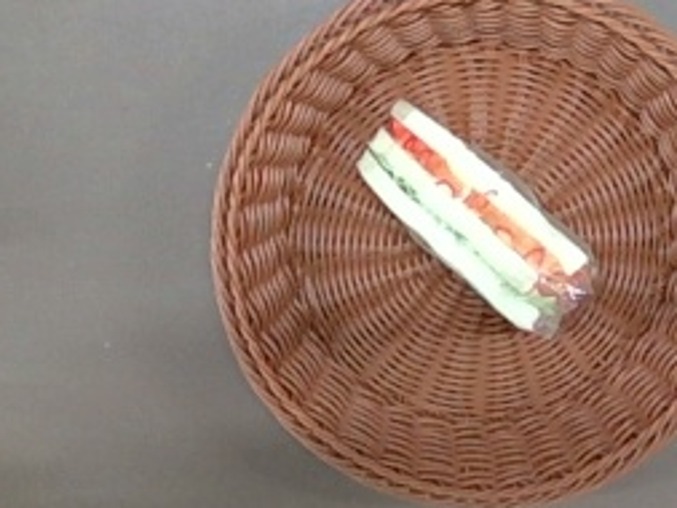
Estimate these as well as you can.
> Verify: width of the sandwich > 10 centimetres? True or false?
false
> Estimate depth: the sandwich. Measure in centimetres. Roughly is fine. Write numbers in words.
fifty-one centimetres
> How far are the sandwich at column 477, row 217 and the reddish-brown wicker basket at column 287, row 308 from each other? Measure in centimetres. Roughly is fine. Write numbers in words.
fourteen centimetres
